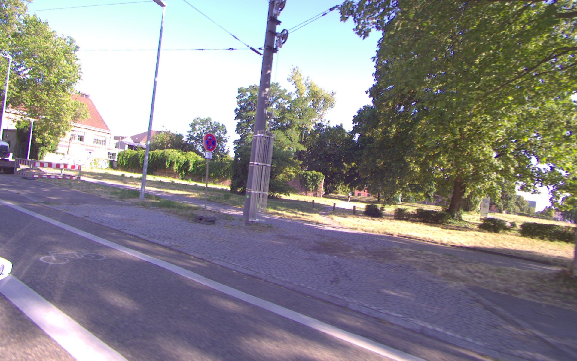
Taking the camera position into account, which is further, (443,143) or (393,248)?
(443,143)

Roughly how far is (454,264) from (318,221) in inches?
272

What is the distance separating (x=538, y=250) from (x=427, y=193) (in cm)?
4399

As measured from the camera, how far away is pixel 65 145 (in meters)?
55.4

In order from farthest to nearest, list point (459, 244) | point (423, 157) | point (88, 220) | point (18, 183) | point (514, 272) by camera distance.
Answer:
1. point (18, 183)
2. point (423, 157)
3. point (459, 244)
4. point (88, 220)
5. point (514, 272)

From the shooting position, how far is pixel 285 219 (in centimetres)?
1328

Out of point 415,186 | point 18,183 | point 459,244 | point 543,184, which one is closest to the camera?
point 459,244

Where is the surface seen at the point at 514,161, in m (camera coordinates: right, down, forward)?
(11.95, -1.39, 15.80)

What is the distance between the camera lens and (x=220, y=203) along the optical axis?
53.0 ft

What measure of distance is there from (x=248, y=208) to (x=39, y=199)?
786cm

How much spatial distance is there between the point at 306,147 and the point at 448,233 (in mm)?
43003

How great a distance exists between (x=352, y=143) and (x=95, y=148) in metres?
51.3

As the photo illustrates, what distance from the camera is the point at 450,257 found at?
26.3 feet

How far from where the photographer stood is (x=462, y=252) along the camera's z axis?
938cm

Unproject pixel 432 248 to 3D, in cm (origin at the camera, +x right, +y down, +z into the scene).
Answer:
(458, 186, 953)

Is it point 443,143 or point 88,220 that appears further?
point 443,143

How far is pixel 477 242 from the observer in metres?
10.8

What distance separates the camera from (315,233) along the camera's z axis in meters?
10.4

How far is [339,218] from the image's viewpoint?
15.0 m

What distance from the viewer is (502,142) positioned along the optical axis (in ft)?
42.5

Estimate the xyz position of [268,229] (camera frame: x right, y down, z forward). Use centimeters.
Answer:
(-74, 135, 1011)

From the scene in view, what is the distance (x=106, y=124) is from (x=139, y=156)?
25086 millimetres

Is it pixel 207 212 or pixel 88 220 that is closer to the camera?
pixel 88 220
